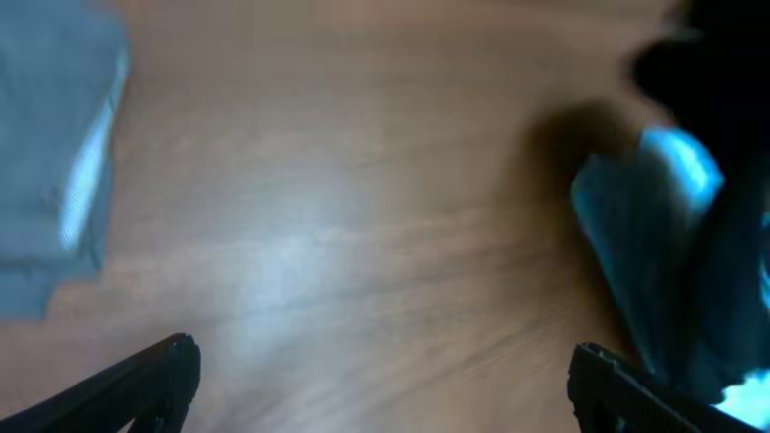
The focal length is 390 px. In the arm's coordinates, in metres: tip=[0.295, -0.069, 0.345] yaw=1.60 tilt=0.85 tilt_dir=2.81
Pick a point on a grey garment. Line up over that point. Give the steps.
Grey garment: pixel (63, 36)
Where the gripper would land: (258, 347)
Error right in the picture ~ -0.202 m
Error up in the picture ~ 0.263 m
Picture right, in the arm's axes = (cos(yaw), sin(yaw)) = (cos(1.60), sin(1.60)) = (-0.029, 1.000)
Picture up, in the arm's axes = (-sin(yaw), cos(yaw)) = (-1.000, -0.029)
Move = error right * picture right + error up * picture up = -0.202 * (-0.029, 1.000) + 0.263 * (-1.000, -0.029) = (-0.257, -0.210) m
New position = tip + move = (0.295, -0.069) + (-0.257, -0.210) = (0.038, -0.279) m
Length of the move = sqrt((-0.257)**2 + (-0.210)**2) = 0.332 m
Lined up before moving (within 0.02 m)? 0.332 >= 0.02, so no
